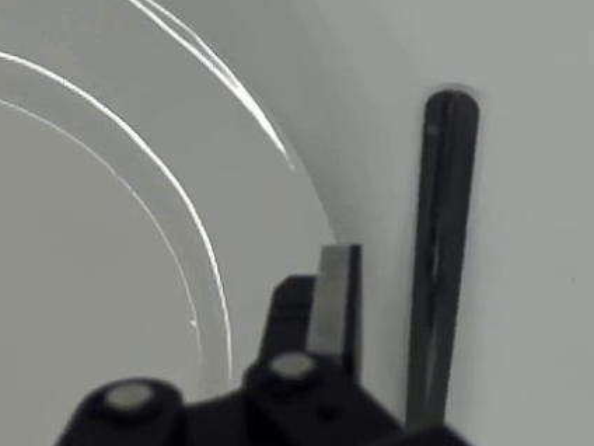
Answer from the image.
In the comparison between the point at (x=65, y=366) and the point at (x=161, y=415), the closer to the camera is the point at (x=161, y=415).
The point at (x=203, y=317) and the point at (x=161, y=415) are 6.8 inches apart.
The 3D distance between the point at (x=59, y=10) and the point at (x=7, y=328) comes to 3.7 inches.
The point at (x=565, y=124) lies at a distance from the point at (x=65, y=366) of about 6.4 inches.
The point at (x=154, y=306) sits 11.3 inches from the camera.
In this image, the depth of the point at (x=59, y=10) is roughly 10.8 inches.
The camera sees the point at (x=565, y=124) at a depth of 10.7 inches.
